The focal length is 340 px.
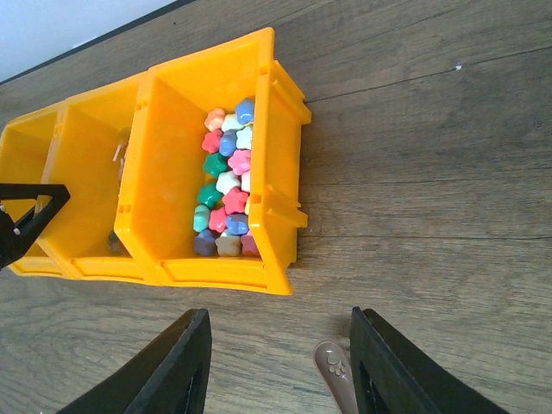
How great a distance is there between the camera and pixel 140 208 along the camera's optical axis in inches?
10.24

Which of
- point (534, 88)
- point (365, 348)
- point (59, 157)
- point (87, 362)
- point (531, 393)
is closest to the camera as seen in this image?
point (365, 348)

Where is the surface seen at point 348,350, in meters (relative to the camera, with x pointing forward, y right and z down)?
(0.235, 0.052, 0.101)

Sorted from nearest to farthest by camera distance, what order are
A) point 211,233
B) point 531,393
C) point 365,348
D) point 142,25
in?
1. point 365,348
2. point 531,393
3. point 211,233
4. point 142,25

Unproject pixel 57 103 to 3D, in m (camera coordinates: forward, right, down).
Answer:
(0.347, -0.226, -0.107)

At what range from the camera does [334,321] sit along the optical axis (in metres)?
0.244

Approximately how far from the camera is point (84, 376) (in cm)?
35.3

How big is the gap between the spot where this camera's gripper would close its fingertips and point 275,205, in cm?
12.8

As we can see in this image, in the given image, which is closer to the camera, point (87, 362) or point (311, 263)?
point (311, 263)

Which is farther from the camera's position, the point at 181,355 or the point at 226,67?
the point at 226,67

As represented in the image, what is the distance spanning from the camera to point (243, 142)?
0.284 m

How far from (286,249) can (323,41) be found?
194 millimetres

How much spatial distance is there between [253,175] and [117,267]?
16.6cm

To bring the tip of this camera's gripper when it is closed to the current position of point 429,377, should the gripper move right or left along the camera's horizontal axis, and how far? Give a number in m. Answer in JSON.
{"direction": "right", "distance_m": 0.026}

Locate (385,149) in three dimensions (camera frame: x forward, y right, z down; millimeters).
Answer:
(254, 84, -43)

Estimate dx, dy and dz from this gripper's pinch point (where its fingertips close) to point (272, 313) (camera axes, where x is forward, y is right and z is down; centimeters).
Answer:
(17.3, -0.3, 5.1)

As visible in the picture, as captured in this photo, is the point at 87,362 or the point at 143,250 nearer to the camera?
the point at 143,250

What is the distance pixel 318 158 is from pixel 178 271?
14.6 centimetres

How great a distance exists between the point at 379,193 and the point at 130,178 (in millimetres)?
191

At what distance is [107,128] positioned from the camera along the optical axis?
36.7cm

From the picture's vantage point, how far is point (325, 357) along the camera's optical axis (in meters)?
0.241

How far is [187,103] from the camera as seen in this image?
0.308 metres

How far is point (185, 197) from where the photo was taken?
30.2 centimetres

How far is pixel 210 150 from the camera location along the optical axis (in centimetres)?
31.2

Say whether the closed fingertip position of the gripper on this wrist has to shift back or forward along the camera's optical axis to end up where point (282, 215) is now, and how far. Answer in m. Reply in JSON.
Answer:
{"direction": "forward", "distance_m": 0.132}

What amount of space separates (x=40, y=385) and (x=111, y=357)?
12.4cm

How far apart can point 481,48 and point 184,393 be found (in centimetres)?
27.9
